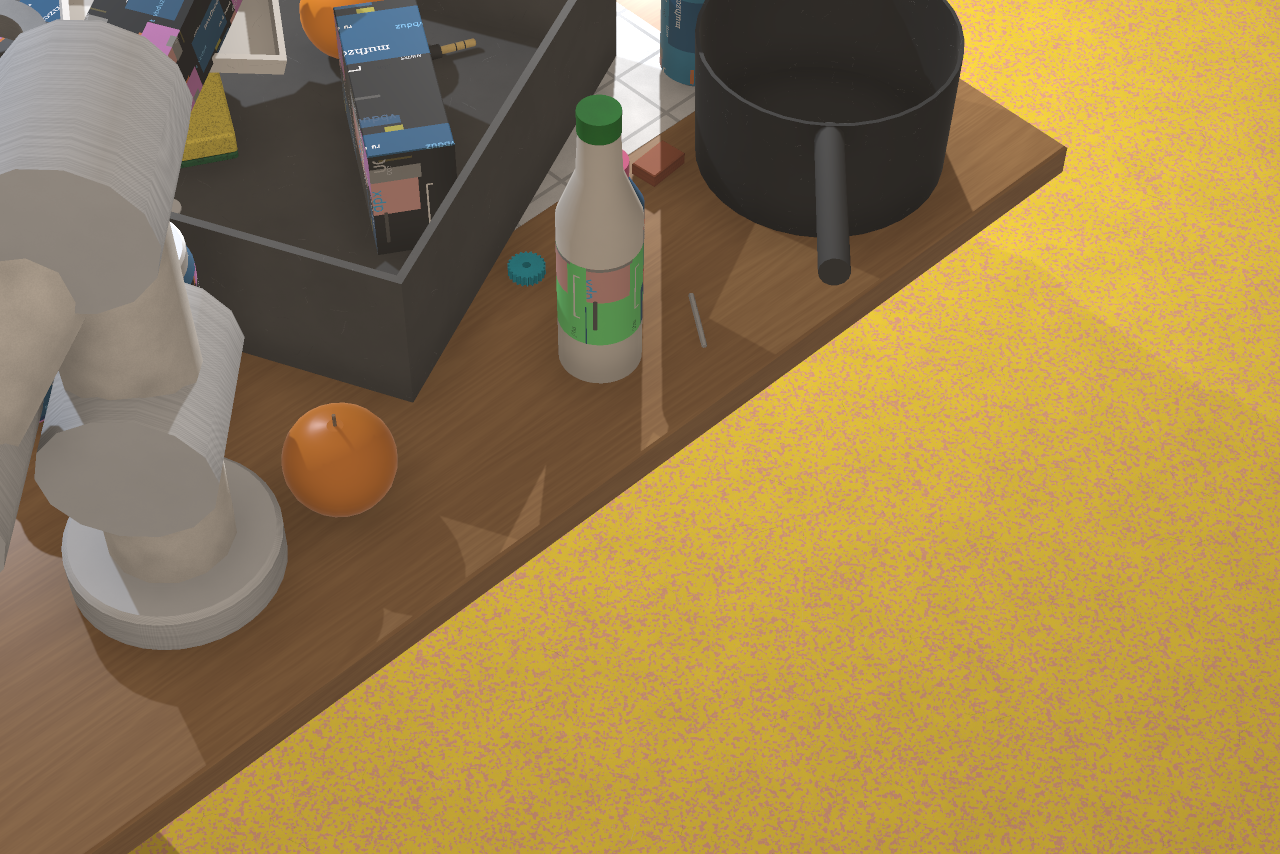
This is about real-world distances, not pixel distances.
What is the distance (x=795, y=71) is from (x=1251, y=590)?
893mm

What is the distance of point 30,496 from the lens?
61.60 inches

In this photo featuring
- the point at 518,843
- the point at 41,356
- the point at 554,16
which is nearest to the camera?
the point at 41,356

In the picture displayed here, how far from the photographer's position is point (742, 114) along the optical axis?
167.0 centimetres

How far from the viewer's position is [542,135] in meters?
1.736

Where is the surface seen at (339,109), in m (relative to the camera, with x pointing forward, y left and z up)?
(1.816, 0.237, 0.251)

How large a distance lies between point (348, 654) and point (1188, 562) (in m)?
1.228

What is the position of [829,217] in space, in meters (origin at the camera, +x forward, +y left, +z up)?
(1.554, -0.128, 0.141)

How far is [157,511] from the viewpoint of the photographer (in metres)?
1.390

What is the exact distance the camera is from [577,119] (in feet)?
4.849

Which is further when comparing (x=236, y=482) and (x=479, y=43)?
(x=479, y=43)

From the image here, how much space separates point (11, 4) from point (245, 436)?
41.7 centimetres

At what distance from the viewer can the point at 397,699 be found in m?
2.318

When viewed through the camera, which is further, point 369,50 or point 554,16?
point 554,16

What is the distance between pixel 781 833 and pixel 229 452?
845 millimetres

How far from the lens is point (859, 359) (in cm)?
262.4

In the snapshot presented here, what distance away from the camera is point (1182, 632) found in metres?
2.381
